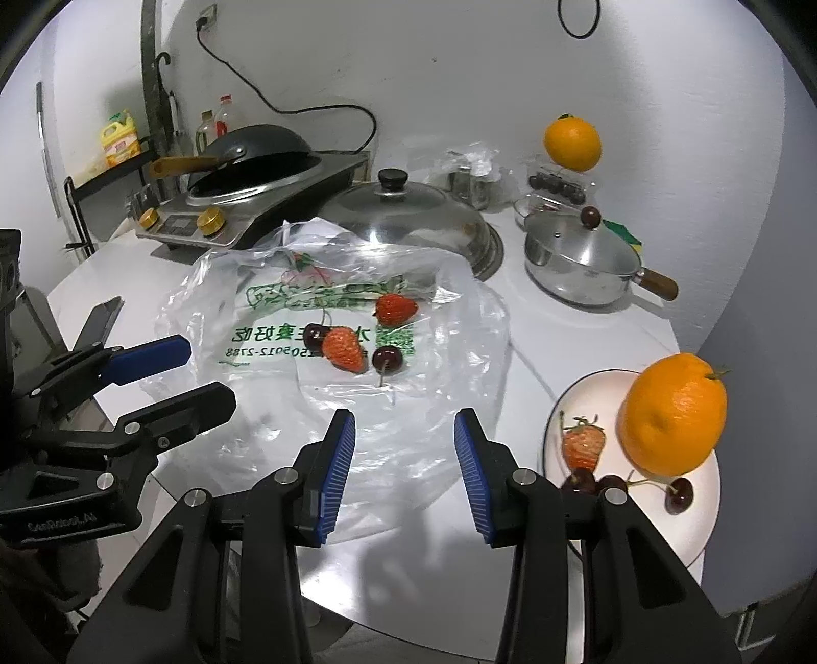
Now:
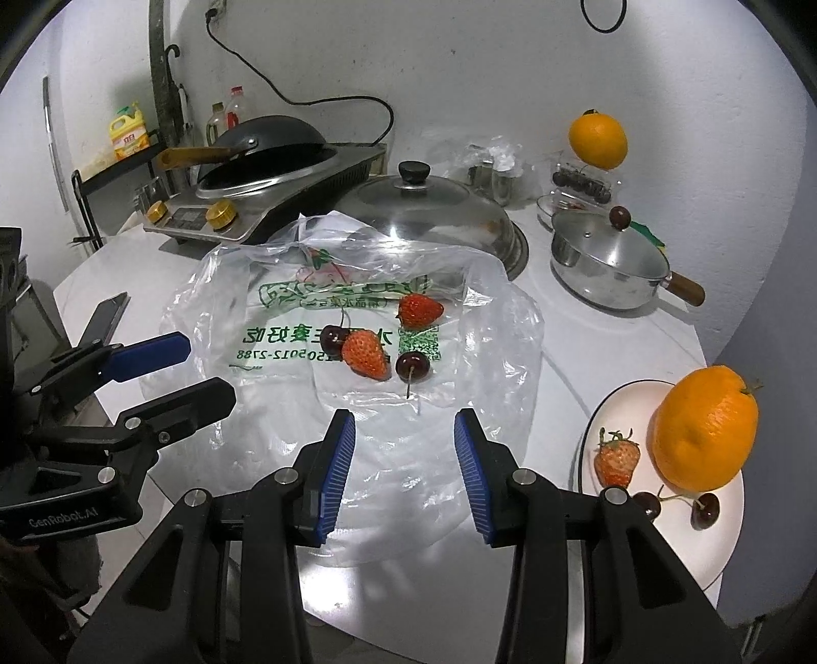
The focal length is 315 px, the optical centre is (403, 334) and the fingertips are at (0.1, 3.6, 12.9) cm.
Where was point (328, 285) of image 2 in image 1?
[310, 287]
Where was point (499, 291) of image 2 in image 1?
[466, 288]
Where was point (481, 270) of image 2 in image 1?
[451, 270]
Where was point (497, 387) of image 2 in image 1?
[462, 375]
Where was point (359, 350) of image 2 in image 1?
[338, 345]
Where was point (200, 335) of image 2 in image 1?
[193, 333]
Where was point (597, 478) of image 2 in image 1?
[564, 462]
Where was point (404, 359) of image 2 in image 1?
[379, 353]
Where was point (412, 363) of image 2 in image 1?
[387, 356]
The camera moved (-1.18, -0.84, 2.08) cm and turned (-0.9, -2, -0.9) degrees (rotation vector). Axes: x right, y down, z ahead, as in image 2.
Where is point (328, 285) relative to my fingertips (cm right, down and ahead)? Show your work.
Match in image 1: (310, 287)
Lens distortion: small
Corrected for the turn = (310, 287) rotated by (0.9, 2, 0.9) degrees = (322, 281)
Disparity in x = 322 − 328 = -6 px, too small to triangulate
Depth by eye ≈ 29.9 cm
Right of the camera ≈ -7.4 cm
Down from the camera ≈ -4.7 cm
Offset = (right, down, depth) − fingertips = (-7.4, -4.7, 29.9) − (0.1, 3.6, 12.9) = (-7.5, -8.3, 17.0) cm
Between the fingers? no
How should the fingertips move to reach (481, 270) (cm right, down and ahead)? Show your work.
Match in image 1: (451, 270)
Lens distortion: too large to triangulate
Depth by eye ≈ 24.0 cm
Right of the camera ≈ 6.2 cm
Down from the camera ≈ -5.0 cm
Offset = (right, down, depth) − fingertips = (6.2, -5.0, 24.0) − (0.1, 3.6, 12.9) = (6.1, -8.6, 11.1) cm
Between the fingers? no
